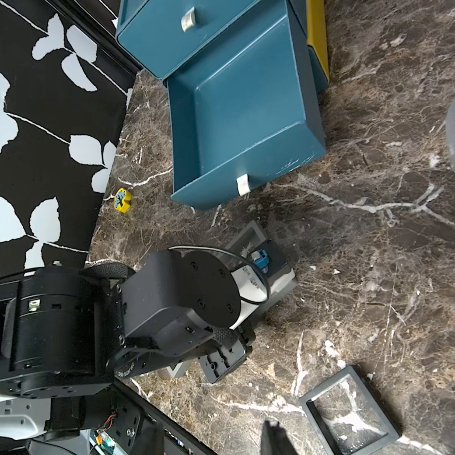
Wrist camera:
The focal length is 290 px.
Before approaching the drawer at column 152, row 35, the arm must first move 2.8 inches left and 6.5 inches up.
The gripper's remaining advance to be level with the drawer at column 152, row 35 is 14.5 inches.
